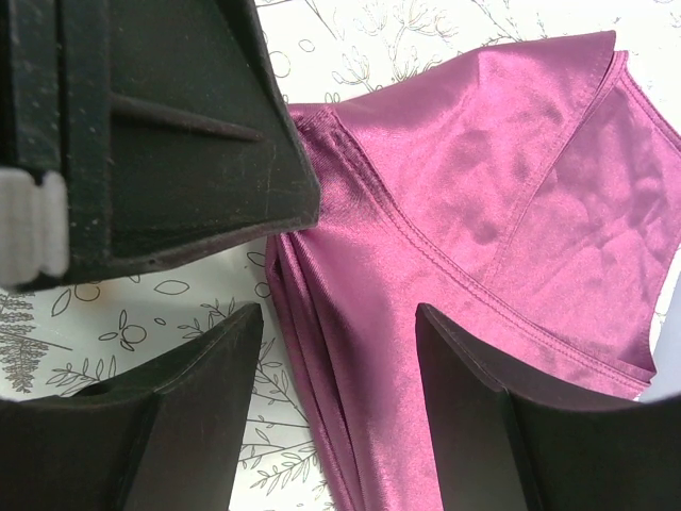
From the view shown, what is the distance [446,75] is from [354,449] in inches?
6.35

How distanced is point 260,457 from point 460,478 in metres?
0.094

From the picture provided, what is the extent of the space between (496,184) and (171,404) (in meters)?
0.181

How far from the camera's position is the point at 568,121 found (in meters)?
0.213

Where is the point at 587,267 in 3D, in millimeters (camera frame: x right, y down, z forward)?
(154, 5, 259)

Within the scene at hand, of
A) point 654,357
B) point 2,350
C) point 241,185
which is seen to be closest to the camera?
point 241,185

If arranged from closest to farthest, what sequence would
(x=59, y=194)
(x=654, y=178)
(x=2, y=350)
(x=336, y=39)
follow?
(x=59, y=194) → (x=2, y=350) → (x=336, y=39) → (x=654, y=178)

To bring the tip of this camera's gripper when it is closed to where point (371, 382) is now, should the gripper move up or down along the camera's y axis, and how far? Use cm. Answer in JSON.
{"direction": "down", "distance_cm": 3.1}

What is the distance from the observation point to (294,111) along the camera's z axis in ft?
0.467

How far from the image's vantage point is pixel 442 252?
7.59 inches

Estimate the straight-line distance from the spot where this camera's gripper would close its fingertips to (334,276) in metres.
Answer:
0.014

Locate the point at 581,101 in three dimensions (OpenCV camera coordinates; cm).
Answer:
(12.3, -8.1, 21.2)

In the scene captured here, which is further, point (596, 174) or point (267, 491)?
point (596, 174)

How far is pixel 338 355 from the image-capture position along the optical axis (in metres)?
0.156

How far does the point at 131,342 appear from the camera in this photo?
13.5 centimetres

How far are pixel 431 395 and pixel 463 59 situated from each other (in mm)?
146

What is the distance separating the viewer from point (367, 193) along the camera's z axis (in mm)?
160

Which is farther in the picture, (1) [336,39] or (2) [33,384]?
(1) [336,39]

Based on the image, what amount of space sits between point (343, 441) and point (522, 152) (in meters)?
0.161

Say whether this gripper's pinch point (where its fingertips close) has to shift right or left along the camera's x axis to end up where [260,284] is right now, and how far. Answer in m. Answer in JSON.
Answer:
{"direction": "left", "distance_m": 0.028}

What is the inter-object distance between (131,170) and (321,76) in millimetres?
109

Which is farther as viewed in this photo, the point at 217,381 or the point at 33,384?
the point at 33,384

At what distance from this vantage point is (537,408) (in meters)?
0.059

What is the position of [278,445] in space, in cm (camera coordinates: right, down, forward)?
(-2.5, 7.4, 16.5)

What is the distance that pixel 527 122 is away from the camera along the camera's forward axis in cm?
20.5

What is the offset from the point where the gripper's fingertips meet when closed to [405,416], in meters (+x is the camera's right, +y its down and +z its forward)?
(0.031, 0.052, 0.041)

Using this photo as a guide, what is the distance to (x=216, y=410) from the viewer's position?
97 mm
